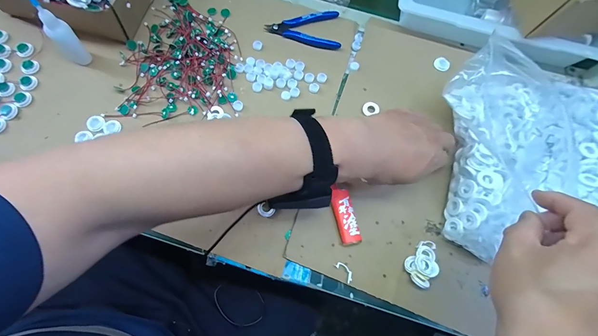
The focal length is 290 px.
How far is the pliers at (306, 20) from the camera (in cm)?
45.3
